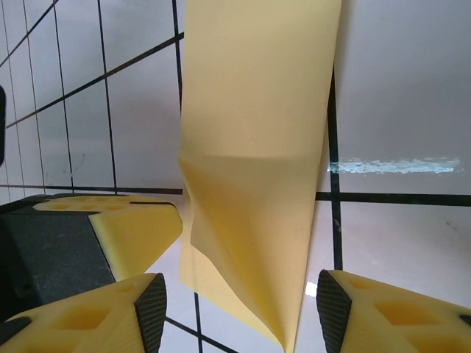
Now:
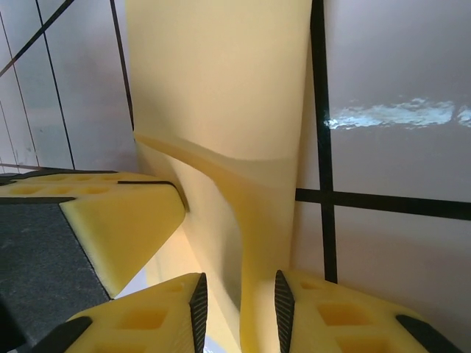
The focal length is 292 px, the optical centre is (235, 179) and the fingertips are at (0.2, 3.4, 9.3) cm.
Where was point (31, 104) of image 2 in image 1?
[76, 134]
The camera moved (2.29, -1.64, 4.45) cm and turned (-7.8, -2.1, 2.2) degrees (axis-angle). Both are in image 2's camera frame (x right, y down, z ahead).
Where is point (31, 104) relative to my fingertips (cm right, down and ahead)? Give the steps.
Match in image 1: (76, 134)
Lens distortion: small
With the camera's turn undone = (76, 134) rotated by (7.8, 2.1, -2.2) degrees = (83, 100)
Disparity in x = 83 - 31 = 52 px
Pixels from centre = 83 - 235 = -152 px
Depth = (focal length * move right - pixels from centre * move ahead) / disparity = (292 * 2.29 - (-152) * 4.45) / 52 = (668.68 - (-676.4)) / 52 = 1345.08 / 52 = 25.9 cm
Right of the camera: about -18.4 cm
Down from the camera: about -6.8 cm
Offset = (right, down, depth) - fingertips = (-18.4, -6.8, 25.9) - (0.2, 3.4, 9.3) = (-18.6, -10.2, 16.6) cm
Would closing now pinch that exact spot? no
